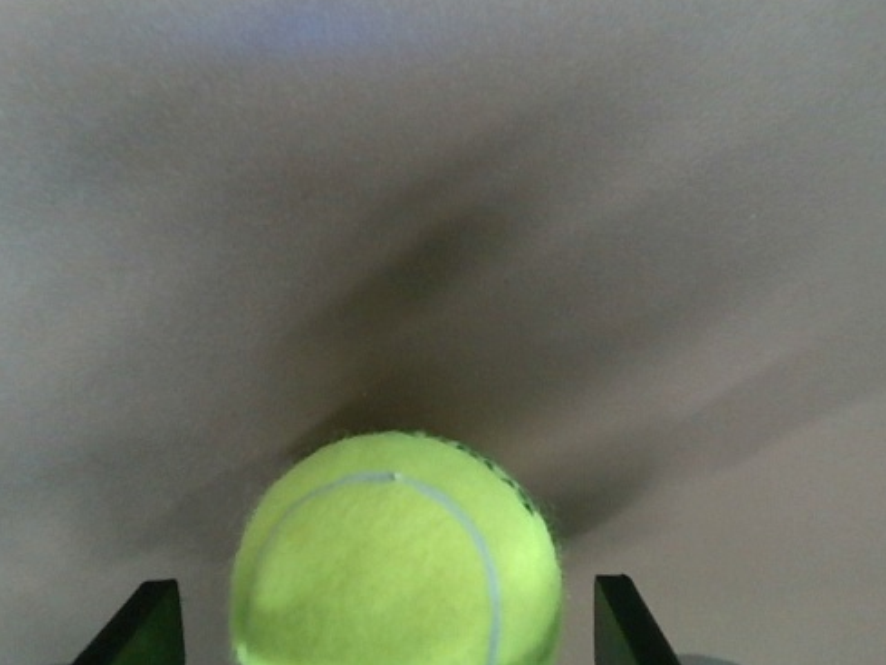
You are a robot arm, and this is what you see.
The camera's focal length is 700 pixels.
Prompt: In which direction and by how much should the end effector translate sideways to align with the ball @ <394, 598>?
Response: Right by 3 millimeters.

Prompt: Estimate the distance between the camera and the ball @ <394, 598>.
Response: About 121 millimeters.

